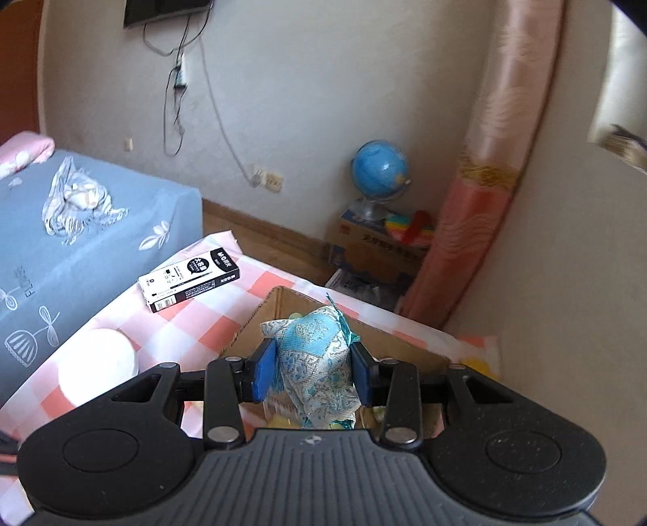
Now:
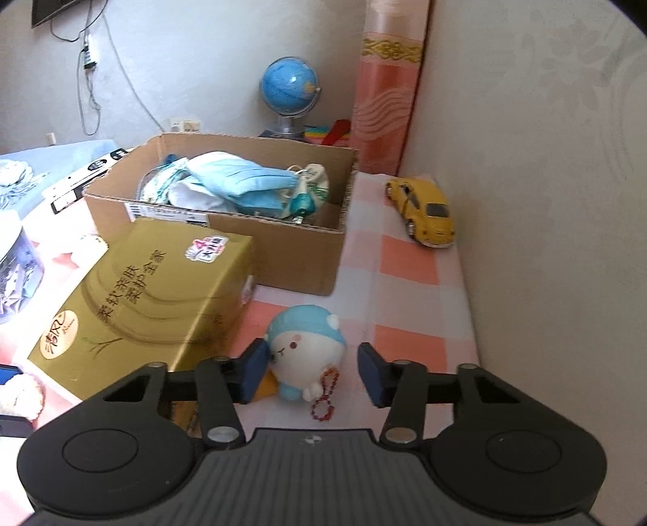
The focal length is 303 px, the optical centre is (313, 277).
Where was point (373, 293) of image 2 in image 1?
hidden
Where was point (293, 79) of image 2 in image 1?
[385, 167]
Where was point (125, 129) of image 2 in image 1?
[207, 159]
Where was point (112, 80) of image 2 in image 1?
[200, 107]
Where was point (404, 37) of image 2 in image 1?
[504, 164]
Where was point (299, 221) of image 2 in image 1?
hidden
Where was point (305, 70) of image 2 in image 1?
[398, 161]
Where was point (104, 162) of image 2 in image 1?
[206, 265]
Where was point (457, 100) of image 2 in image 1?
[540, 286]
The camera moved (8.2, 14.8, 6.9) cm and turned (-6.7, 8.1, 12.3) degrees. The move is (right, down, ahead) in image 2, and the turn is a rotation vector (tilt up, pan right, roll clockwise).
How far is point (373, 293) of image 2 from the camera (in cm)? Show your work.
Same point in image 1: hidden, so can't triangulate
Depth by eye ≈ 23.7 cm
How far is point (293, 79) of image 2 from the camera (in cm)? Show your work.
Same point in image 1: (385, 167)
Lens distortion: too large to triangulate
Depth by eye ≈ 81.8 cm
